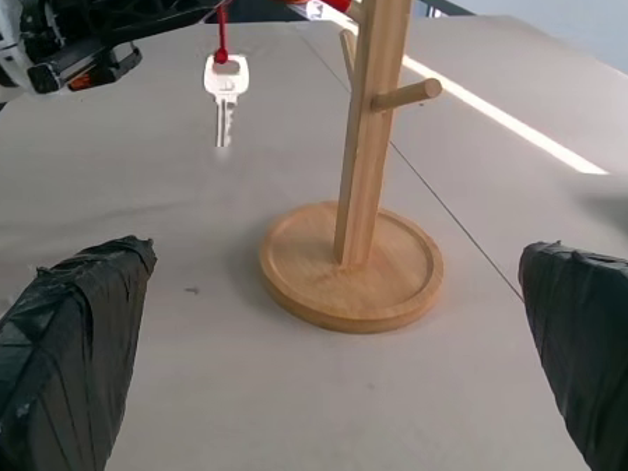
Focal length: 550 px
distance from camera to pixel (585, 338)	8.3 centimeters
pixel (196, 287) depth from viewpoint	35.6 centimeters
pixel (589, 262) camera range	8.5 centimeters
camera-to-pixel (449, 285) distance	37.7 centimeters
depth at pixel (24, 255)	36.7 centimeters
